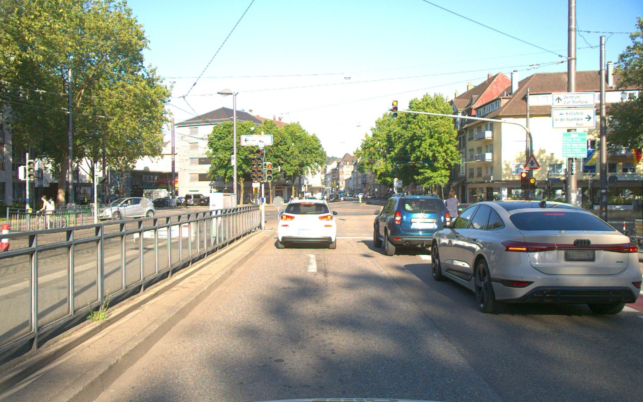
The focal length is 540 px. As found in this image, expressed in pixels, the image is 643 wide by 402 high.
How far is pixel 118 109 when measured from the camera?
51.1m

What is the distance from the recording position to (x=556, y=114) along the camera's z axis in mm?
22736

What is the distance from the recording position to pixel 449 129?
72962 millimetres

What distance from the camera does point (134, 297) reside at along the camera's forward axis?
284 inches

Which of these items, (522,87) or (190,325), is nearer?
(190,325)

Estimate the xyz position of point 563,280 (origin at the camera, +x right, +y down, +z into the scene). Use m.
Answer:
(2.73, 0.91, 6.23)

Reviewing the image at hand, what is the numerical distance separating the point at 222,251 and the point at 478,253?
7.34 m

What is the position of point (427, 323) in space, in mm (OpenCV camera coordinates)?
(1273, 1504, 6810)

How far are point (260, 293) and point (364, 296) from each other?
167 cm

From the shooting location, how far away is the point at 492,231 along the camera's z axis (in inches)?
297

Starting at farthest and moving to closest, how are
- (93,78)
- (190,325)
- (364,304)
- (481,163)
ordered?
(481,163), (93,78), (364,304), (190,325)

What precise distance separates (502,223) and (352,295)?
8.64ft

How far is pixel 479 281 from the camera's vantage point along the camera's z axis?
786 centimetres

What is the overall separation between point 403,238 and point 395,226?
14.1 inches

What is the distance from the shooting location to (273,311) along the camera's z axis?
7.37m

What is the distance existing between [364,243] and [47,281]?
12.0m

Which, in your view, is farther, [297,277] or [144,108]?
[144,108]

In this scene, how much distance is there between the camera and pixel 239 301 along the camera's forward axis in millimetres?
8077

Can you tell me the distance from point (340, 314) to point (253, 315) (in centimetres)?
115

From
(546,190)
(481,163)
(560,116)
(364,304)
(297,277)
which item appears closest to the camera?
(364,304)

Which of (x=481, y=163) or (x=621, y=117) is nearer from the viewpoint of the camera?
(x=621, y=117)

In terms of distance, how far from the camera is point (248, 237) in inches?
709

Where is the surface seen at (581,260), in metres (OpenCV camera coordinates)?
(3.11, 0.73, 6.61)
